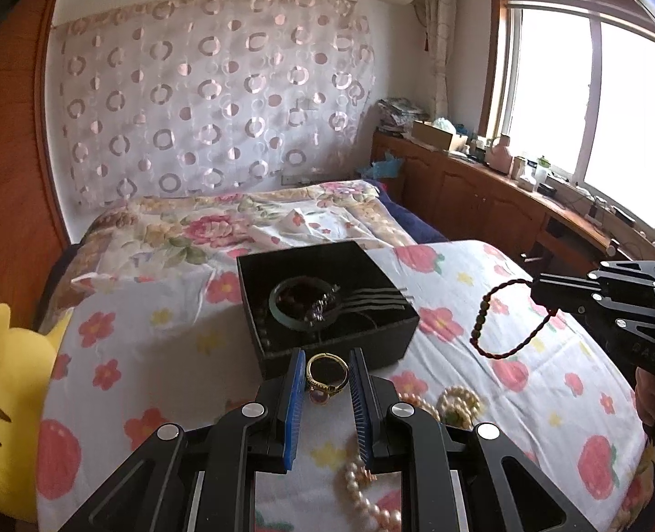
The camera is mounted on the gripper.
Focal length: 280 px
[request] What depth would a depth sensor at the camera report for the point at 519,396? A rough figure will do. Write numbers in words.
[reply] two hundred seven millimetres
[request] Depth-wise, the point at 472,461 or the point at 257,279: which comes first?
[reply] the point at 472,461
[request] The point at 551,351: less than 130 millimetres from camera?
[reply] no
